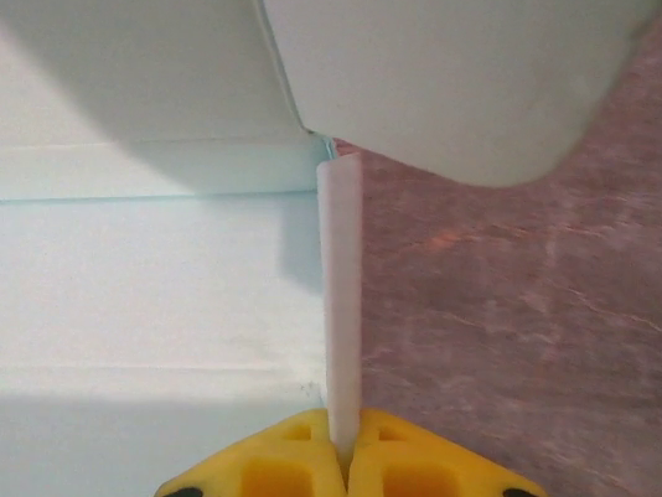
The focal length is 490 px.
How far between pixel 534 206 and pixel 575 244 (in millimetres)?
34

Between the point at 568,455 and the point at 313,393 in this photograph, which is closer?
the point at 313,393

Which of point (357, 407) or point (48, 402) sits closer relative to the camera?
point (357, 407)

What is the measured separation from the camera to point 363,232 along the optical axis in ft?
1.023

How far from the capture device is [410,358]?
25.2 cm

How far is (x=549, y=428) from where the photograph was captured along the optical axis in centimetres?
20.5

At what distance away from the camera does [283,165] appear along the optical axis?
11.4 centimetres

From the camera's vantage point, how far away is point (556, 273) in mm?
240

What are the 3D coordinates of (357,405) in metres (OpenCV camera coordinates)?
(0.005, 0.027, 0.082)

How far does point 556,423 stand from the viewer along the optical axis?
0.674ft

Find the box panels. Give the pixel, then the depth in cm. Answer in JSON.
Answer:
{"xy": [125, 281], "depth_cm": 12.1}

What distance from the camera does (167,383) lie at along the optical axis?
4.61 inches

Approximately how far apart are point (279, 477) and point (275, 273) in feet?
0.183

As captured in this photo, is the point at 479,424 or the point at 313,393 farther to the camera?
the point at 479,424

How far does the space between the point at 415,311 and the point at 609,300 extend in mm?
96

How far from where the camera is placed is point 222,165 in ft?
0.377

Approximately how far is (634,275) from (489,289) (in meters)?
0.068

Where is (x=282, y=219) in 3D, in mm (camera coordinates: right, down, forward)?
(-12, -7, 121)
